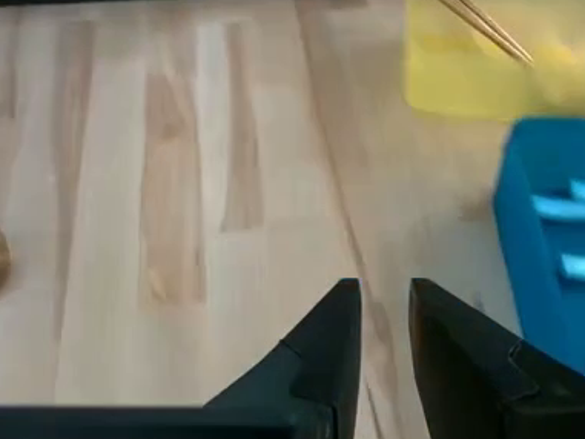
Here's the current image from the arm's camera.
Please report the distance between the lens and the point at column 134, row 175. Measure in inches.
About 15.0 inches from the camera.
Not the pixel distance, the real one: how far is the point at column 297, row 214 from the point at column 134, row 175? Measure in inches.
Close to 4.9 inches.
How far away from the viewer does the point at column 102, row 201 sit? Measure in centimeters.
I'd say 36.8 centimeters.
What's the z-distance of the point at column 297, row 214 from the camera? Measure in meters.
Somewhere near 0.360 meters.
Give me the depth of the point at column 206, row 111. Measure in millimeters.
The camera is 417 millimeters from the point at column 206, row 111.
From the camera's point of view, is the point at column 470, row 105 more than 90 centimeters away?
no
